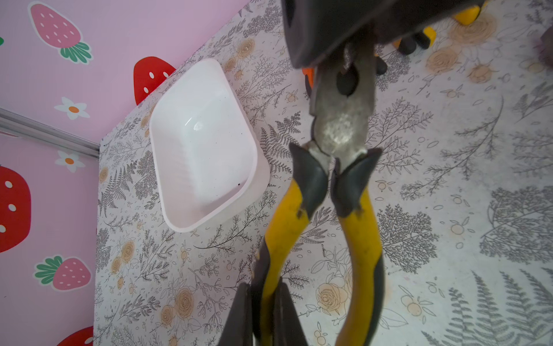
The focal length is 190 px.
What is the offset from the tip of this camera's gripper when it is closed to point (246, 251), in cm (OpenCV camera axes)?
(-3.3, 4.2, 17.0)

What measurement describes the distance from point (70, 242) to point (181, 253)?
0.368 metres

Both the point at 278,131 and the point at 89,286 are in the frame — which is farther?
the point at 89,286

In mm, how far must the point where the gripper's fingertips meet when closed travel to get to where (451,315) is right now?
181

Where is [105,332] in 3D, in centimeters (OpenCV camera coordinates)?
(-30.4, 26.2, 35.5)

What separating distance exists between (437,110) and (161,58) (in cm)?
53.8

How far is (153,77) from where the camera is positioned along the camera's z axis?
1.581 feet

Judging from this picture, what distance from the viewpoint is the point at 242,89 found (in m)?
0.339

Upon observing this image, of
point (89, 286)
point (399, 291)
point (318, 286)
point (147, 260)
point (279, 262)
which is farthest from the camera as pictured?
point (89, 286)

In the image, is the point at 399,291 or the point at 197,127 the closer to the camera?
the point at 399,291

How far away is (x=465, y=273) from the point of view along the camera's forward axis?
0.168 meters

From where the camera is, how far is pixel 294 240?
2.90 inches

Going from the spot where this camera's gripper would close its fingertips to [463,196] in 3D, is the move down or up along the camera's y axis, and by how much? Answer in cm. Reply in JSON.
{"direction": "up", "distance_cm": 3.6}

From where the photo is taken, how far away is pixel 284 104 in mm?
293

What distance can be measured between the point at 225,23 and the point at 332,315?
1.777ft

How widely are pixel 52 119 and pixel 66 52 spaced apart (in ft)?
0.573

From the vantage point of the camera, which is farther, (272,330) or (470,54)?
(470,54)

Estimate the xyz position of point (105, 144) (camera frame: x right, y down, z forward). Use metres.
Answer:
(-0.448, -0.089, 0.527)

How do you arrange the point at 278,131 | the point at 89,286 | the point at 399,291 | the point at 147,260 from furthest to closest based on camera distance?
1. the point at 89,286
2. the point at 147,260
3. the point at 278,131
4. the point at 399,291

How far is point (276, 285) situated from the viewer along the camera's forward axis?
0.078 meters

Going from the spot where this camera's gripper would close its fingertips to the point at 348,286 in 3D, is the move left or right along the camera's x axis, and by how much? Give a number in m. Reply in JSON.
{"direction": "right", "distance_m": 0.082}

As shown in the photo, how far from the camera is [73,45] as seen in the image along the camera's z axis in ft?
1.288

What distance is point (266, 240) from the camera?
0.076 m

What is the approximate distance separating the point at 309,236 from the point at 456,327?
0.459 feet

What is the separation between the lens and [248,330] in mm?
68

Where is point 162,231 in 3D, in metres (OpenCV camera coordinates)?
(-0.195, 0.088, 0.350)

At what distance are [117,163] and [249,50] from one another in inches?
15.92
